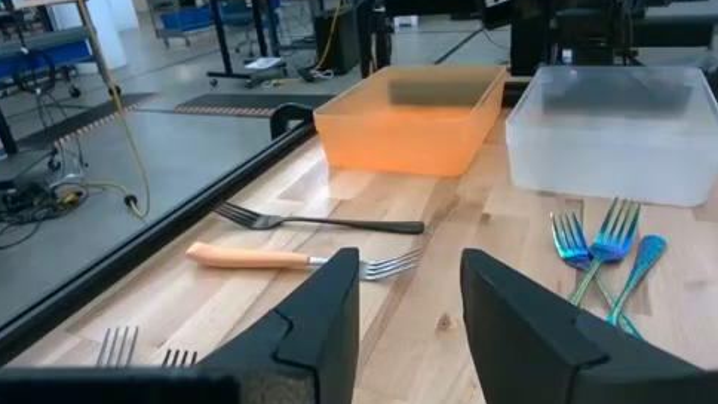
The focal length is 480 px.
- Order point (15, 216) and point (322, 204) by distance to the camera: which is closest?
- Point (322, 204)
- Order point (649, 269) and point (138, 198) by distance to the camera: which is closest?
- Point (649, 269)
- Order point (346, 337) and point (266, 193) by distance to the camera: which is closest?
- Point (346, 337)
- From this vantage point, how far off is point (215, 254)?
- 41.3 cm
